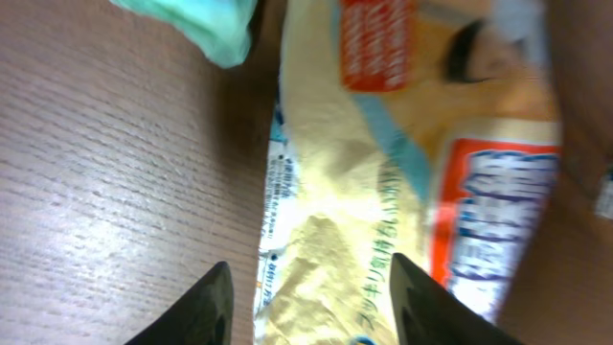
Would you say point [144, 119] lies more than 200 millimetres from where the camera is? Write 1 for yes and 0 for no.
0
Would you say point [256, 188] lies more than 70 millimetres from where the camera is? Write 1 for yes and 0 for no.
1
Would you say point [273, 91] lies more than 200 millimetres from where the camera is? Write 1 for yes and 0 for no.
0
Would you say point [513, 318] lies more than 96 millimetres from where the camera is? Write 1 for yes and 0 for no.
1
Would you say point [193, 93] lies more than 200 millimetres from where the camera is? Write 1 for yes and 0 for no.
0
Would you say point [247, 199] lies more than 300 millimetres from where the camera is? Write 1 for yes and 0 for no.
0
